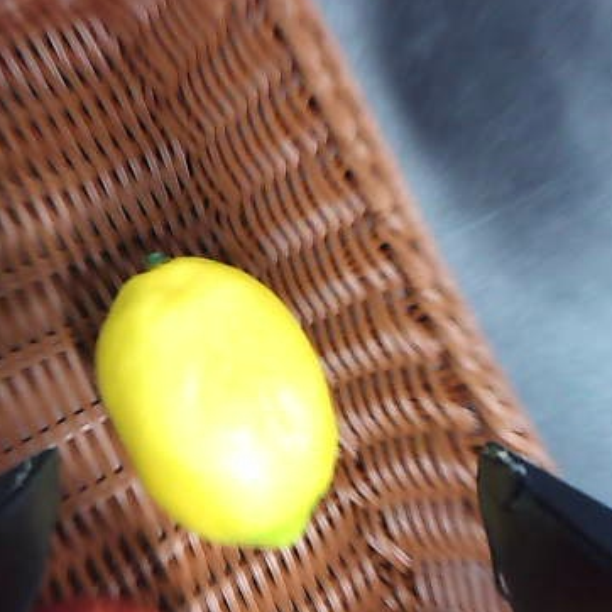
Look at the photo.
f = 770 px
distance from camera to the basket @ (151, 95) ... 10 inches.
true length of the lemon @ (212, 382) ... 3 inches.
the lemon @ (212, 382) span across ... 2 inches.
